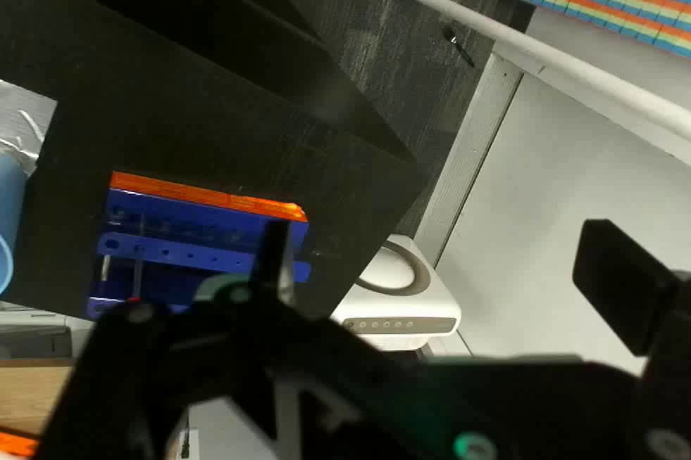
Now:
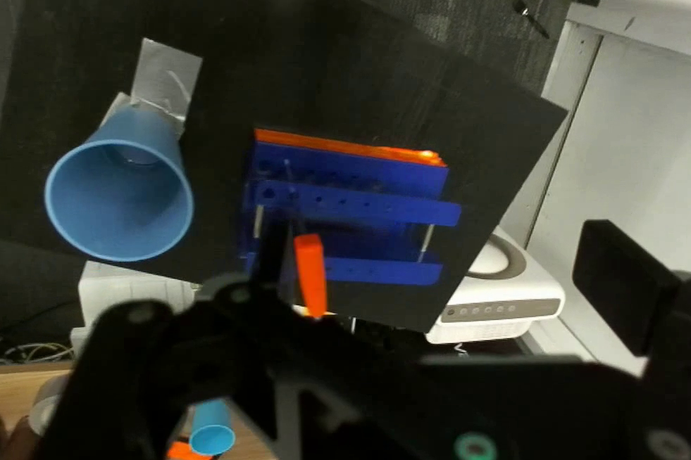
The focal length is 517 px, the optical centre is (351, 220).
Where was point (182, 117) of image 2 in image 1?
[34, 154]
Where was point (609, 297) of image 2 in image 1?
on the gripper
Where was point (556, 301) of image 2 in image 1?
[452, 320]
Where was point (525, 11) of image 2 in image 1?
[454, 39]
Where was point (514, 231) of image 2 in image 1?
[427, 247]
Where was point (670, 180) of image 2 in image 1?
[564, 219]
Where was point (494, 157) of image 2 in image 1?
[359, 214]
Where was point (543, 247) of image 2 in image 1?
[451, 264]
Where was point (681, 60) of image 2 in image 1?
[584, 109]
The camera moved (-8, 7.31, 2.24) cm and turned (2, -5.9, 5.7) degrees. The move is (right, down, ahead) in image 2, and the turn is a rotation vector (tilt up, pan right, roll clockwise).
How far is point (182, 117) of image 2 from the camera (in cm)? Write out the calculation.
In image 1: (34, 154)
Lens distortion: small
Corrected for the turn = (34, 154) rotated by (-2, 5.9, -5.7) degrees = (100, 203)
Parallax in y = 203 − 117 = 86 px
Pixels from centre = 203 − 220 = -17 px
Depth = (focal length × move down − pixels from centre × move ahead) ÷ parallax = (517 × 7.31 − (-17) × 2.24) ÷ 86 = (3779.27 − (-38.08)) ÷ 86 = 3817.35 ÷ 86 = 44.4 cm
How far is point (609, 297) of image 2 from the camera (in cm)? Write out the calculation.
In image 1: it moves with the camera, so can't triangulate
Depth by eye ≈ 14.2 cm
